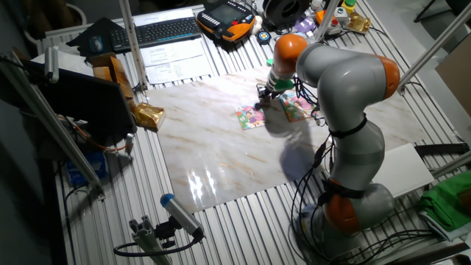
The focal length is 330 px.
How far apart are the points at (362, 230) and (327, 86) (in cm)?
43.4
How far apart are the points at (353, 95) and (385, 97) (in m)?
0.105
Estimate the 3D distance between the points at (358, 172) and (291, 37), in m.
0.522
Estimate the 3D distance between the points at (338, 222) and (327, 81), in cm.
40.9
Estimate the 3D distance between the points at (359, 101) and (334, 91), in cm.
6.9
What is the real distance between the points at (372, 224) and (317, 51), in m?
0.526
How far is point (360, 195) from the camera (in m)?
0.930
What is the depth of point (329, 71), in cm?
85.6
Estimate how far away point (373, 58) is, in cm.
85.0
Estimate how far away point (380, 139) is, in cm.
89.5
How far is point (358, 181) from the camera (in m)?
0.919
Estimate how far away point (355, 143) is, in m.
0.886
